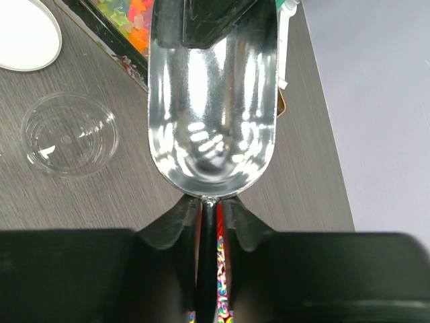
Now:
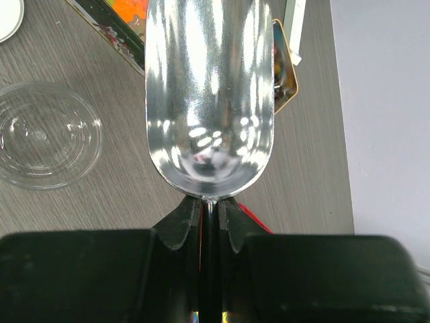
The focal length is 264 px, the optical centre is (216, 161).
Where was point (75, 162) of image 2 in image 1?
[94, 164]
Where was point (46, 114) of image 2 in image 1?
[72, 123]
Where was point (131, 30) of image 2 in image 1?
[142, 57]
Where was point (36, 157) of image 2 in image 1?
[63, 159]
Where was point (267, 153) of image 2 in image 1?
moved
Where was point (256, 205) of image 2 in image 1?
[256, 215]
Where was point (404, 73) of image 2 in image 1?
[381, 93]
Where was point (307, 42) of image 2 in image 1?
[293, 71]
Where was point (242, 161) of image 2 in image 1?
moved
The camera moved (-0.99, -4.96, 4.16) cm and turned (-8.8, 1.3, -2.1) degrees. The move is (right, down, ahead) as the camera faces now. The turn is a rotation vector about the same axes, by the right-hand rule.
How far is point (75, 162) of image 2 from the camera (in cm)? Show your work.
In image 1: (94, 164)
Lens distortion: small
Corrected for the turn = (94, 164) rotated by (8.8, -1.3, 2.1) degrees = (86, 118)
Shift in y = 118 − 162 = -44 px
Pixels from centre = 118 − 161 = -43 px
Depth = (focal length × move down − pixels from centre × move ahead) ÷ shift = (264 × (-4.96) − (-43) × 4.16) ÷ (-44) = (-1309.44 − (-178.88)) ÷ (-44) = -1130.56 ÷ (-44) = 25.7 cm
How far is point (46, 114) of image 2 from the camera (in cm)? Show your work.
In image 1: (72, 123)
Lens distortion: small
Corrected for the turn = (72, 123) rotated by (8.8, -1.3, 2.1) degrees = (61, 74)
Shift in y = 74 − 114 = -40 px
Pixels from centre = 74 − 161 = -87 px
Depth = (focal length × move down − pixels from centre × move ahead) ÷ shift = (264 × (-4.96) − (-87) × 4.16) ÷ (-40) = (-1309.44 − (-361.92)) ÷ (-40) = -947.52 ÷ (-40) = 23.7 cm
